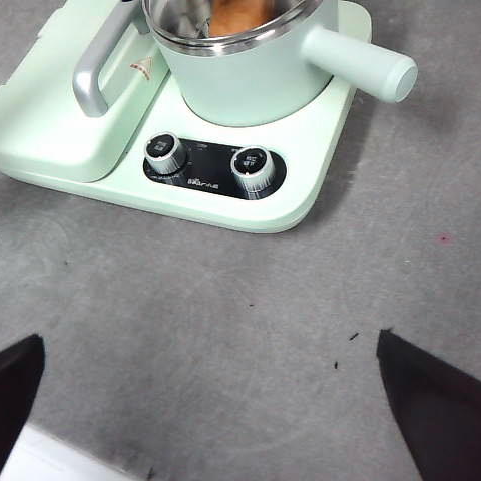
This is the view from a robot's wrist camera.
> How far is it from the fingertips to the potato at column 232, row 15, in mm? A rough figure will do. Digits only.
316
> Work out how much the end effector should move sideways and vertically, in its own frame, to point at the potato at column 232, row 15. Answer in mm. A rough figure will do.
18 right, then 107 up
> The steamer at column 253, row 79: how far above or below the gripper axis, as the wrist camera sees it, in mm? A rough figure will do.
60 up
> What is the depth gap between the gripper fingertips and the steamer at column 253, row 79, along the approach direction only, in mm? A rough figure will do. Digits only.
275
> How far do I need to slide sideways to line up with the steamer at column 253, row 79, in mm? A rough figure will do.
33 right
